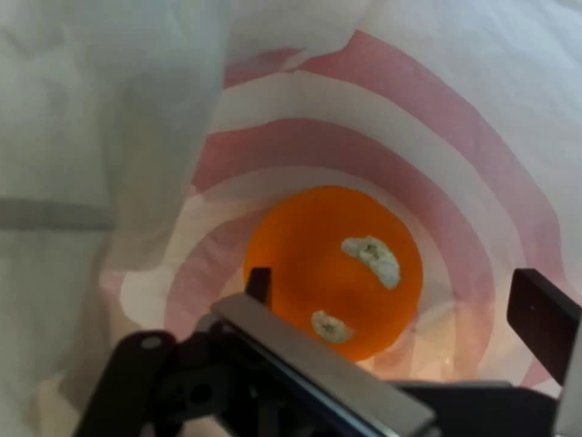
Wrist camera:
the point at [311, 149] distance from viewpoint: 18.1 cm.
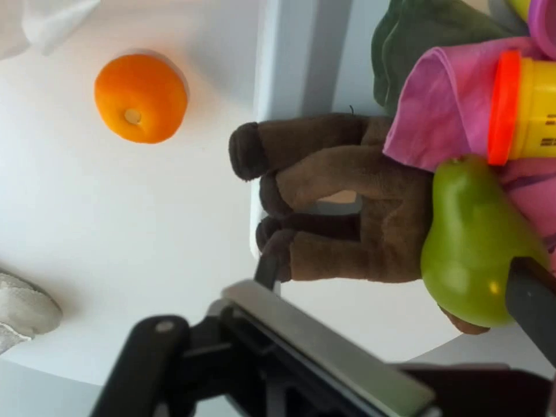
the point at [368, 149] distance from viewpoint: 23.0 cm.
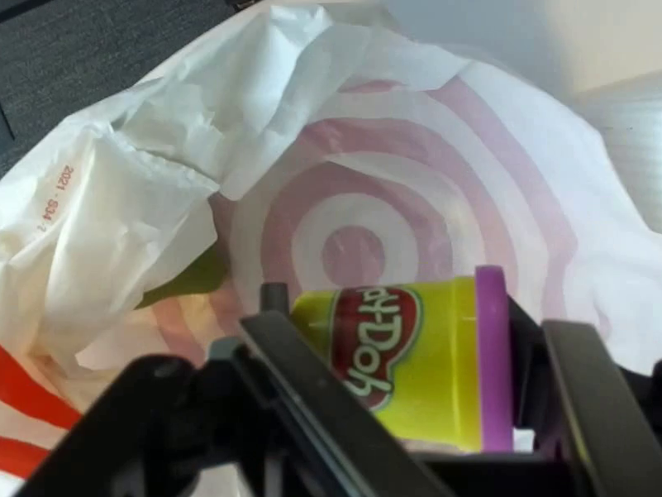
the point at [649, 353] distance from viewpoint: 28.1 cm.
